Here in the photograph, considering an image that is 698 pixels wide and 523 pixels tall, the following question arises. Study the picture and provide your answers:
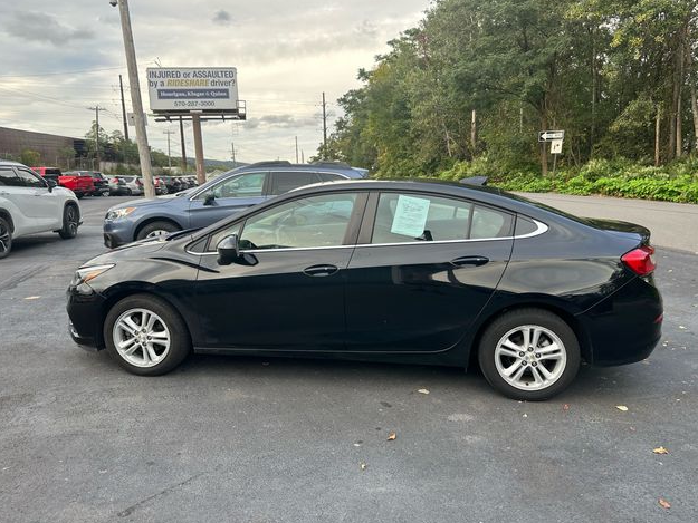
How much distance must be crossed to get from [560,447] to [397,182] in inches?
84.0

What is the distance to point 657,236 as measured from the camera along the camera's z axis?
34.7 feet

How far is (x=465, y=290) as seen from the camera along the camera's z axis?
3.58 meters

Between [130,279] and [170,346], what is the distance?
1.97 feet

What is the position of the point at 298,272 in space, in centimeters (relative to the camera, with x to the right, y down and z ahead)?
(-37, 8, 376)

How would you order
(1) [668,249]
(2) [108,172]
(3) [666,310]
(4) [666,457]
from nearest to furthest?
(4) [666,457], (3) [666,310], (1) [668,249], (2) [108,172]

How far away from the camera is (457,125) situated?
130 ft

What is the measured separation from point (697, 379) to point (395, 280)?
250 centimetres

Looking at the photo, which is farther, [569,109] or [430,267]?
[569,109]

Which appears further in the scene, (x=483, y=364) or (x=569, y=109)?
(x=569, y=109)

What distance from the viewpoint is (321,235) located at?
3.87 meters

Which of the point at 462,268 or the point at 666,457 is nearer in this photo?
the point at 666,457

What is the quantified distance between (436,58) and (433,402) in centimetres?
3406

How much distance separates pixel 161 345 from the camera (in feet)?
13.3

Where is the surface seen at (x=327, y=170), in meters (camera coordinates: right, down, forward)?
(-0.35, -1.52, 8.50)

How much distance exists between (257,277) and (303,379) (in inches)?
35.6

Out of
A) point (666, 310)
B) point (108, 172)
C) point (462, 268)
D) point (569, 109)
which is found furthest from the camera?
point (108, 172)

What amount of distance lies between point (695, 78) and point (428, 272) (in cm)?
2340

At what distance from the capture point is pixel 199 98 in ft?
102

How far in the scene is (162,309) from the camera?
3.97m

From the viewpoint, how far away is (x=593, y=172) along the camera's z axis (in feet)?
75.0

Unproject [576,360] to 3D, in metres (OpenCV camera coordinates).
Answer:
(1.58, 0.69, 3.54)

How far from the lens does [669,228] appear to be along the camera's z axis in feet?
37.8
